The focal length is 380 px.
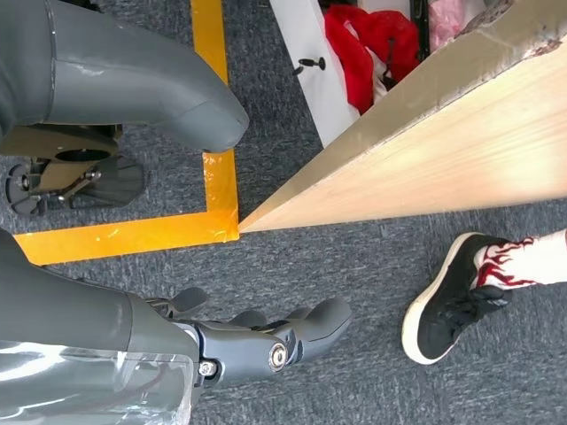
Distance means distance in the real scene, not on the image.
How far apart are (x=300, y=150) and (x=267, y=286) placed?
31.5cm

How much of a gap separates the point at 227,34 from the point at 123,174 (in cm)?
40.2

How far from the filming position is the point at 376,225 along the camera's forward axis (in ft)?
2.947

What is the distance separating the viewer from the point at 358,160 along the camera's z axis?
18.4 cm

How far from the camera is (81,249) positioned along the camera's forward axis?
762 mm

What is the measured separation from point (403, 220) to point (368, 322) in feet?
0.810

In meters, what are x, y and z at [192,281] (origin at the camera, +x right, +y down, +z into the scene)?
(-0.196, 0.148, 0.804)

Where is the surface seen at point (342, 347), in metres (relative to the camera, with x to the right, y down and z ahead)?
(0.129, 0.300, 0.855)

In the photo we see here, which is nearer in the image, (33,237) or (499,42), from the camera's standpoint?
(499,42)

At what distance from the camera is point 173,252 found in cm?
80.2

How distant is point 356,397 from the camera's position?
2.794 feet

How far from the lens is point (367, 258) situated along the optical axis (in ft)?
2.907

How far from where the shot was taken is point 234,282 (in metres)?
0.821

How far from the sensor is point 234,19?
0.882 m

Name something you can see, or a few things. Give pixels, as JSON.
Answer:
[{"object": "table", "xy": [485, 142]}]

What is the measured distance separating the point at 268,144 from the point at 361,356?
20.36 inches

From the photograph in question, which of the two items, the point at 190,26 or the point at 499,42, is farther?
the point at 190,26
